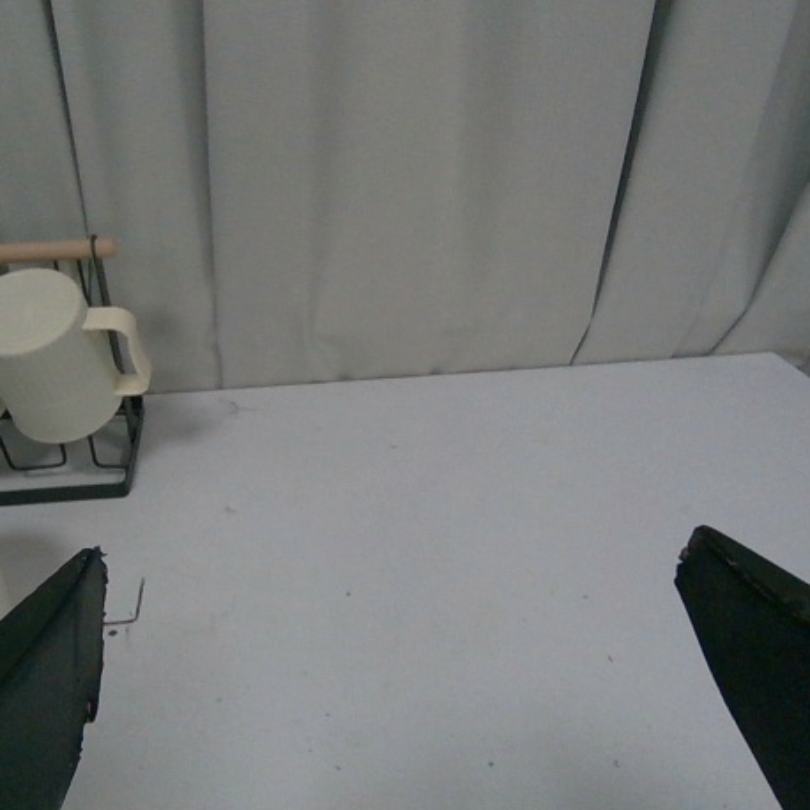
In this wrist-cam shot, is the cup at pixel (x=32, y=331) right of the fingers? -> nope
Going 20 cm along the direction the fingers point: short of the cup at pixel (x=32, y=331) still? -> yep
